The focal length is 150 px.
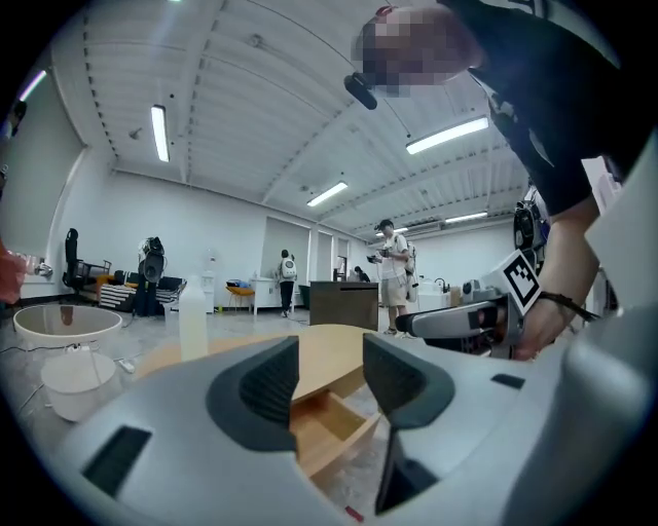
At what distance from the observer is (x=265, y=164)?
253.8 centimetres

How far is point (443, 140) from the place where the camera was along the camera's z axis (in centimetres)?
144.2

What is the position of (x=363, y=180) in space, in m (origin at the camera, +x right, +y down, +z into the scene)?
(0.723, -1.712, 3.005)

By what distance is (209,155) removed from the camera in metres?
2.076

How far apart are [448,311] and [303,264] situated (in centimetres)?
457.6

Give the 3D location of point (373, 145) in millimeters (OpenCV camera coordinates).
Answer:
(708, -1846, 2075)

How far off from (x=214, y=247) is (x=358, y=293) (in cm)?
320.2

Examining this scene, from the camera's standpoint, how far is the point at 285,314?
301.8 centimetres

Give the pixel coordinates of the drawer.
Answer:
(327, 426)

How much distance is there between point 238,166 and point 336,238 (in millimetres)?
3672

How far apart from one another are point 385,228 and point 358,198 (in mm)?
1988

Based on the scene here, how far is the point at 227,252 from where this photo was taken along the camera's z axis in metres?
3.166

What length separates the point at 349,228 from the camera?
550.4cm

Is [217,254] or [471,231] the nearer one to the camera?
[217,254]

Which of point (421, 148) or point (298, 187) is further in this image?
point (298, 187)

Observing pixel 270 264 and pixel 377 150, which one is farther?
pixel 270 264

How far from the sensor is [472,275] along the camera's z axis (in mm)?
3803

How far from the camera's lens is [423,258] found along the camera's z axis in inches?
192.57
